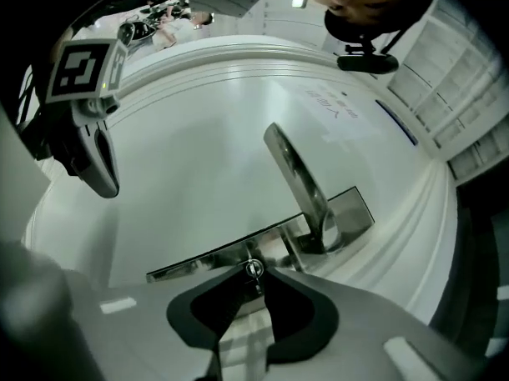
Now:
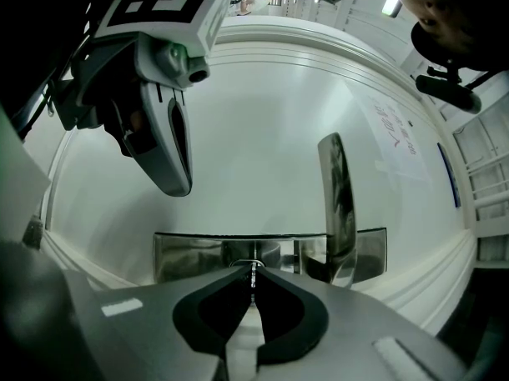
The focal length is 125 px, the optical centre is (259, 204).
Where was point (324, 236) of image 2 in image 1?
[301, 215]
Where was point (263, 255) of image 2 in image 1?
[255, 251]
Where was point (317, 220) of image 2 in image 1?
[289, 203]
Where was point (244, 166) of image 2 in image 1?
[209, 181]
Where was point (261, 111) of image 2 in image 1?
[208, 129]
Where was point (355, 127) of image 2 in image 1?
[294, 114]
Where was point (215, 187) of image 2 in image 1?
[189, 210]
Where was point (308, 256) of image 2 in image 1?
[295, 236]
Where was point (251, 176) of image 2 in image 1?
[218, 187]
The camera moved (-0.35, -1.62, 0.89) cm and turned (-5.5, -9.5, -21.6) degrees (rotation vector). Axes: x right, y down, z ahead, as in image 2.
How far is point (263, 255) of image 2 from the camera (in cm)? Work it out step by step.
Same point in image 1: (255, 251)
Lens distortion: small
Without the rotation = (255, 251) rotated by (5.5, 9.5, 21.6) degrees = (261, 237)
Parallax in y = 237 - 255 = -18 px
Pixels from centre = 237 - 204 = 33 px
Depth = (focal length · move down - pixels from centre · move ahead) / parallax = (125 · (-1.62) - 33 · 0.89) / (-18) = (-202.5 - 29.37) / (-18) = -231.87 / (-18) = 12.9 cm
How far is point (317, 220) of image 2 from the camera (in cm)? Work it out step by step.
Same point in image 1: (289, 203)
Lens distortion: small
Without the rotation = (289, 203) rotated by (5.5, 9.5, 21.6) degrees = (312, 207)
Parallax in y = 207 - 220 = -13 px
Pixels from centre = 207 - 204 = 3 px
Depth = (focal length · move down - pixels from centre · move ahead) / parallax = (125 · (-1.62) - 3 · 0.89) / (-13) = (-202.5 - 2.67) / (-13) = -205.17 / (-13) = 15.8 cm
